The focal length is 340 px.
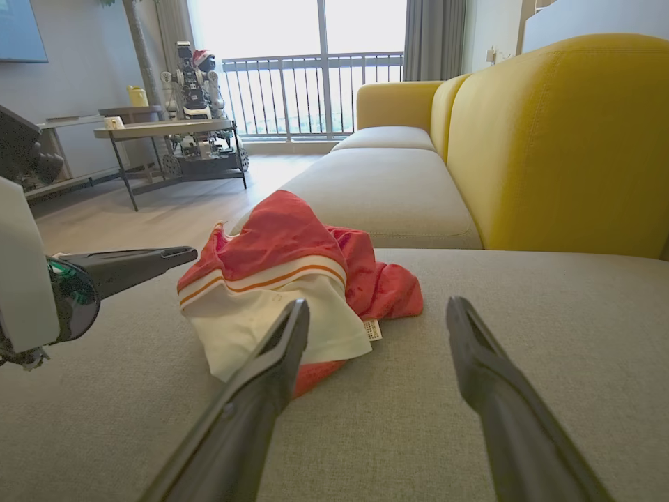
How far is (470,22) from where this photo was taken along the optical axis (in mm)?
2883

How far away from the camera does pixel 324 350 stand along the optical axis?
0.891ft

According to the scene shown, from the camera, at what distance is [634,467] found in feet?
0.609

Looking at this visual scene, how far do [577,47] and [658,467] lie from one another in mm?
604

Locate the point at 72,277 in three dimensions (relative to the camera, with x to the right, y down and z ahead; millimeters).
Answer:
(-150, 16, 211)

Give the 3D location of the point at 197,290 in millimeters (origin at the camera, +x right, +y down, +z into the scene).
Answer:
(-105, 31, 276)

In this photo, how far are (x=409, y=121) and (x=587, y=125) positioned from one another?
7.828 feet

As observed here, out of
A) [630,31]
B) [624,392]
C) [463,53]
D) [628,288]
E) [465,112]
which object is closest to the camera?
[624,392]

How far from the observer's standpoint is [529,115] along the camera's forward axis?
570 millimetres

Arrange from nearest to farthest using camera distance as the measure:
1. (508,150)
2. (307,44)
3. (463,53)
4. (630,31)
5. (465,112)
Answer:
(508,150), (630,31), (465,112), (463,53), (307,44)

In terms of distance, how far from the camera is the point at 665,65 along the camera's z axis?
0.478 meters

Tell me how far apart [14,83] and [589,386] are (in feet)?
11.021

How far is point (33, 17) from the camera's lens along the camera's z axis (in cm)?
246.1

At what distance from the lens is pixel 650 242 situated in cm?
56.0

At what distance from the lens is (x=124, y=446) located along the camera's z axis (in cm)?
24.4

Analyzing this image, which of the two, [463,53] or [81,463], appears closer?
[81,463]

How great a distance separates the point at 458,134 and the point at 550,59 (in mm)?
682

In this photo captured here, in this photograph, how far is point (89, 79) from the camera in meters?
2.952

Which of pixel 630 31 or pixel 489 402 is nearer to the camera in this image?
pixel 489 402

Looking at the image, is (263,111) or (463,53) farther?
(263,111)

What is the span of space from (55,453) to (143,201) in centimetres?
243.6

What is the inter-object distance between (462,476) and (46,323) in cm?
24.5

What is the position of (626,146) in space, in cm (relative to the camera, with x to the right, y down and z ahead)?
(47.5, -17.2, 51.8)
